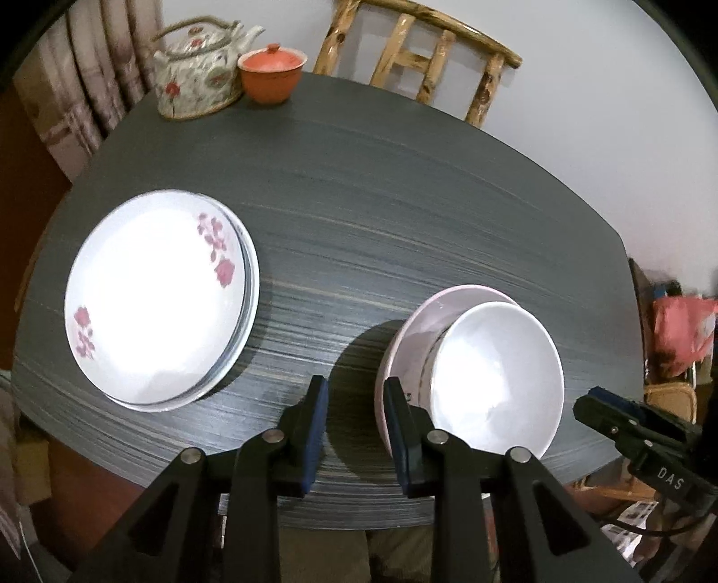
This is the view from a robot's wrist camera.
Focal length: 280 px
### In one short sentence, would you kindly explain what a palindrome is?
A palindrome is a word or phrase that reads the same forwards and backwards.

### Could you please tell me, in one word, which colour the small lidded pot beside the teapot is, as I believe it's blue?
Orange

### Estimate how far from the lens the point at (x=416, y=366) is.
Looks like 0.147 meters.

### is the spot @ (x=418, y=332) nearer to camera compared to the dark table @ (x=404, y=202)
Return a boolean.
True

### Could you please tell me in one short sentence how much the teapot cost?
I'm sorry, but the photo can't show what the teapot cost.

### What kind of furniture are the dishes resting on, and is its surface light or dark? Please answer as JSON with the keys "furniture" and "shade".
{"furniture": "table", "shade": "dark"}

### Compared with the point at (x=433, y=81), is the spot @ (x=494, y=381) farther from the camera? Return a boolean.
False

